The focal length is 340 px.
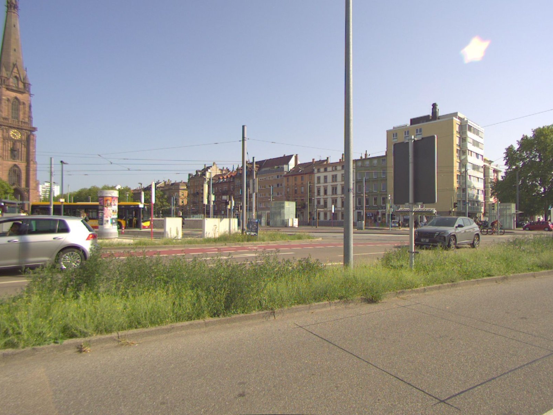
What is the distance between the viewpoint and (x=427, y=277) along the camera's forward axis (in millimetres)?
6901

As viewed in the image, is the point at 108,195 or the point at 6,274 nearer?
the point at 6,274

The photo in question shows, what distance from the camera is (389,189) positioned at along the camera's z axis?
906 centimetres

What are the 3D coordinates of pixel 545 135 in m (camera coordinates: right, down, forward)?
(52.96, -13.59, 66.84)

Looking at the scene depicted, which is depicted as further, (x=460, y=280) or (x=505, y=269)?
(x=505, y=269)

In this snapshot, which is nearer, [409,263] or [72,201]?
[409,263]

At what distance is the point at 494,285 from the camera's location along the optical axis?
22.8 ft

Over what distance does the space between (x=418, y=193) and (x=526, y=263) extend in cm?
367

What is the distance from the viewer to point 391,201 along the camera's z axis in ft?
30.0

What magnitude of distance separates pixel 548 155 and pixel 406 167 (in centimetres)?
7484

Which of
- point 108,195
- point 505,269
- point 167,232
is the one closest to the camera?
point 505,269

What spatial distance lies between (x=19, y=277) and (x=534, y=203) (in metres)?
79.2

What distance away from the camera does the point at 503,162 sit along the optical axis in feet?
243

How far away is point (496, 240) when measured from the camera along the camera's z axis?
13.5m

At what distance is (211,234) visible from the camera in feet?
60.5

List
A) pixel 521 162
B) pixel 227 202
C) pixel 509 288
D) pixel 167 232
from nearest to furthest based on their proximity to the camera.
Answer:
1. pixel 509 288
2. pixel 167 232
3. pixel 227 202
4. pixel 521 162

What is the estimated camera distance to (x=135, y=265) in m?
5.89

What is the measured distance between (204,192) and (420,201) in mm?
17937

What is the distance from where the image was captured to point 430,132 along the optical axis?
819 cm

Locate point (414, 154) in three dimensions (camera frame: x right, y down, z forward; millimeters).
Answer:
(3460, -1273, 8538)

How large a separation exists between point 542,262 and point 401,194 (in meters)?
4.41

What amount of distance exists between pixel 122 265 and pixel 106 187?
16.4m

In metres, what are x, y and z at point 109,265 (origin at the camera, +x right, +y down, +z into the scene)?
(-2.88, 0.96, 5.84)
